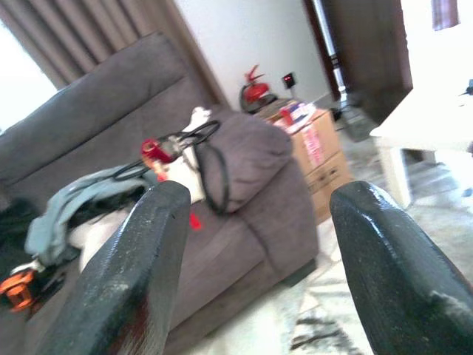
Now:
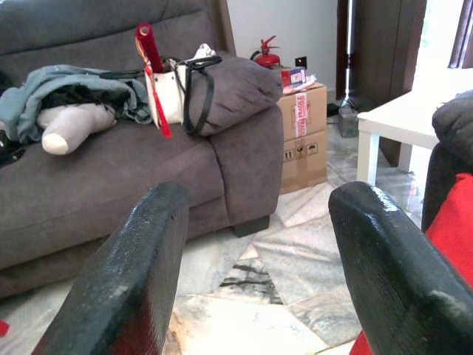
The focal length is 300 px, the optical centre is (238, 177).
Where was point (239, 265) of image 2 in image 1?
[302, 320]
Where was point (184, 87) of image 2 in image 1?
[195, 167]
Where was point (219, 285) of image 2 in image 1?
[291, 349]
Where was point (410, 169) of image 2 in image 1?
[437, 160]
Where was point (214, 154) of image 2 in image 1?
[246, 224]
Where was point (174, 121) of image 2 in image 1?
[195, 200]
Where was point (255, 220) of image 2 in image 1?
[302, 267]
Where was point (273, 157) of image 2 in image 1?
[303, 205]
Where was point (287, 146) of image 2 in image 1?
[308, 180]
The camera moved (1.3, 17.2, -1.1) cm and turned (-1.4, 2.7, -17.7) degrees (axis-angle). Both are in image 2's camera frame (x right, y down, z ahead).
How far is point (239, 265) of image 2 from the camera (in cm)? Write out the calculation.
Same point in image 1: (302, 320)
Lens distortion: small
With the camera's turn undone = (302, 320) rotated by (1.4, -2.7, 17.7) degrees = (243, 321)
Shift in y = 321 - 265 = 56 px
Pixels from centre = 321 - 177 = 144 px
Depth = (focal length · move down - pixels from centre · move ahead) / shift = (300 · 17.2 - 144 · (-1.1)) / 56 = (5160 - (-158.4)) / 56 = 5318.4 / 56 = 95.0 cm
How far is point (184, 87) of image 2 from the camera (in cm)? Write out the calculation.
Same point in image 1: (195, 167)
Lens distortion: small
With the camera's turn undone = (195, 167) rotated by (1.4, -2.7, 17.7) degrees = (187, 145)
Shift in y = 145 - 87 = 58 px
Pixels from centre = 145 - 177 = -32 px
Depth = (focal length · move down - pixels from centre · move ahead) / shift = (300 · 17.2 - (-32) · (-1.1)) / 58 = (5160 - 35.2) / 58 = 5124.8 / 58 = 88.4 cm
